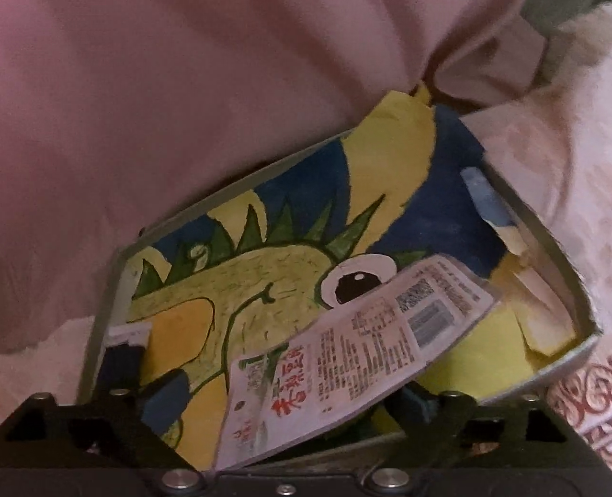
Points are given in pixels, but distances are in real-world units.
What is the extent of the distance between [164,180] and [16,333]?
0.350m

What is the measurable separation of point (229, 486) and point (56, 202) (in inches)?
20.59

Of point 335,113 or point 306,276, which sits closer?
point 306,276

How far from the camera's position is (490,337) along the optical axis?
167mm

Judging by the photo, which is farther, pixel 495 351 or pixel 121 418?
pixel 495 351

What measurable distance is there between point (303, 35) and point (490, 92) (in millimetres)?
183

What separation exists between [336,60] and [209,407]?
0.976ft

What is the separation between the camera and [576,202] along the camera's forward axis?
176mm

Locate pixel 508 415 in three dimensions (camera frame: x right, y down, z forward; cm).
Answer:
(5.2, 4.0, 7.2)

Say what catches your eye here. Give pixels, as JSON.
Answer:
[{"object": "flat white snack packet", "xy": [354, 356]}, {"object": "floral bedsheet", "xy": [608, 198]}, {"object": "small dark packet", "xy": [124, 356]}]

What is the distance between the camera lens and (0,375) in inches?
13.89

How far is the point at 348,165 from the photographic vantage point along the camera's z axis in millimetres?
310

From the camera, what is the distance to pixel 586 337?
0.393ft

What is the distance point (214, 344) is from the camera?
0.849 feet

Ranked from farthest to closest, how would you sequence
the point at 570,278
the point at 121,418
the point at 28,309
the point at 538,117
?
the point at 28,309 → the point at 538,117 → the point at 570,278 → the point at 121,418

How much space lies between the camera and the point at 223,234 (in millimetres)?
344

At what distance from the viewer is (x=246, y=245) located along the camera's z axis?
1.060 ft

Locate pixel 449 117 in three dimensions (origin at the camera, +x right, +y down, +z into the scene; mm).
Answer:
(109, -102, 245)
